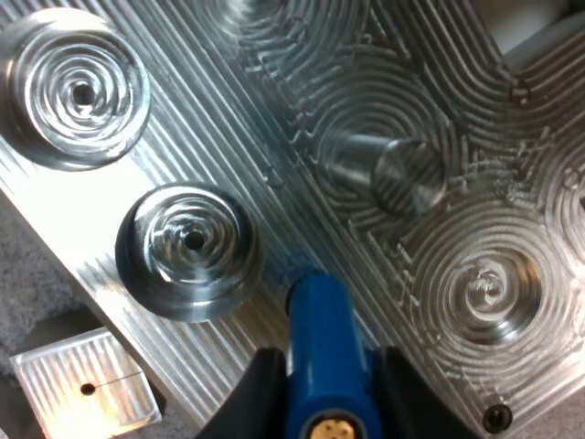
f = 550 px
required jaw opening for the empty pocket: 0.040 meters
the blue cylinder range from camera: 0.100 meters
